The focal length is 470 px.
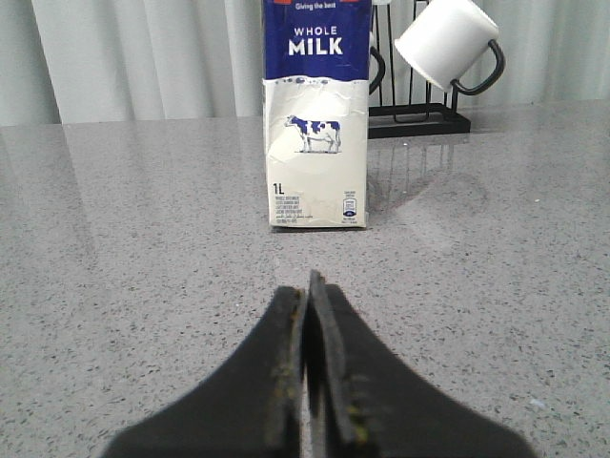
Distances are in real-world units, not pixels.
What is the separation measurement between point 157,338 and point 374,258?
14.7 cm

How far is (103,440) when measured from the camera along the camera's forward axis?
0.634 ft

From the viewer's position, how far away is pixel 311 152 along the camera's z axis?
33.3 cm

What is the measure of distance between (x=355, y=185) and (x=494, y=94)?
1.723 feet

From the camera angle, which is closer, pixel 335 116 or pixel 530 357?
pixel 530 357

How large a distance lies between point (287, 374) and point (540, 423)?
0.162 meters

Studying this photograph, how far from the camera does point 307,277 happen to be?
300 mm

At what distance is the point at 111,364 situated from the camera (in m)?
0.234

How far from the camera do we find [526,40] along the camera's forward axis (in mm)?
726

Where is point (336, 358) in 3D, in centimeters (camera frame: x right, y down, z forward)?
(0.5, 2.6, 8.2)

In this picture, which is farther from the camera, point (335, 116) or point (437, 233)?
point (437, 233)

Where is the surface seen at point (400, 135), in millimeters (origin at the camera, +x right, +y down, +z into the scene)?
(124, -94, 610)

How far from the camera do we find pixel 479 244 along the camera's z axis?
12.99 inches

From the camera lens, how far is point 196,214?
406mm

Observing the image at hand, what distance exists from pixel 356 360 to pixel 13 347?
24.1 centimetres

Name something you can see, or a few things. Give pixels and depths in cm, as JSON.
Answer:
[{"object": "milk", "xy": [316, 125], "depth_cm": 32.6}]

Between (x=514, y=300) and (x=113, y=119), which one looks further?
(x=113, y=119)

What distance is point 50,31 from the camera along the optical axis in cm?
71.0
